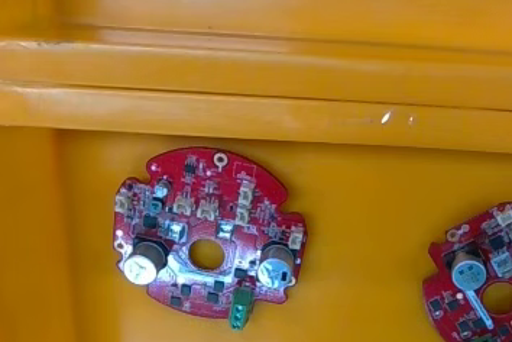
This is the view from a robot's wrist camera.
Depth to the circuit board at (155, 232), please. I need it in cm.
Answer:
around 27.2 centimetres
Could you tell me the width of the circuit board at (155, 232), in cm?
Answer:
around 9.1 centimetres
